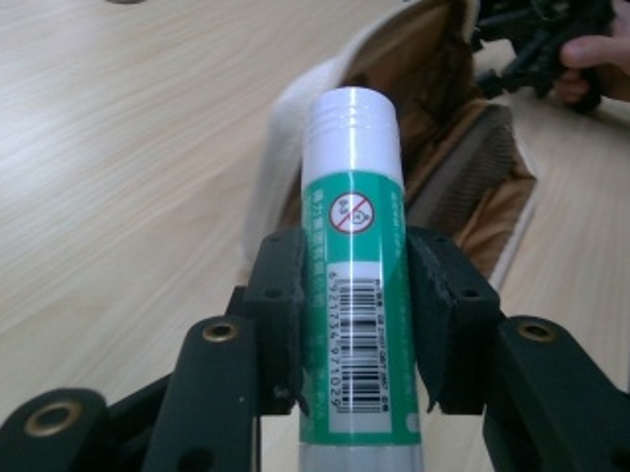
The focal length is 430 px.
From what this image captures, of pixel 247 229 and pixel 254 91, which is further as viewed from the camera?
pixel 254 91

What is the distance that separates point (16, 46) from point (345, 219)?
0.39 meters

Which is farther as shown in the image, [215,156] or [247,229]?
[215,156]

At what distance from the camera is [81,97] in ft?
1.03

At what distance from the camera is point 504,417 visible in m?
0.07

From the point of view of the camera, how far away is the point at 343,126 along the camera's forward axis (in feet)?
0.37

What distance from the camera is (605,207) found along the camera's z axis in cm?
31.9

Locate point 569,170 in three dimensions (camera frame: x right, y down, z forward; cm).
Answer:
(20.6, -5.3, 34.5)

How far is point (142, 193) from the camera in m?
0.26

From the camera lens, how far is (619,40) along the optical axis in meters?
0.33

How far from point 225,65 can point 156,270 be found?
0.23m

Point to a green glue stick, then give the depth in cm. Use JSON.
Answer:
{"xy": [353, 266], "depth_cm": 9.1}

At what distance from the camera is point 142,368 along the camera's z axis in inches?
7.50

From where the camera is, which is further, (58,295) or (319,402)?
(58,295)

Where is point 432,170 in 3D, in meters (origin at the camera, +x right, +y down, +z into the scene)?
(0.066, -0.037, 0.240)

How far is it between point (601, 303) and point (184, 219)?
25.4cm

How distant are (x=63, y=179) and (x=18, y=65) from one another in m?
0.15

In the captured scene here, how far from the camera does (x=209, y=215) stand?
25.6cm
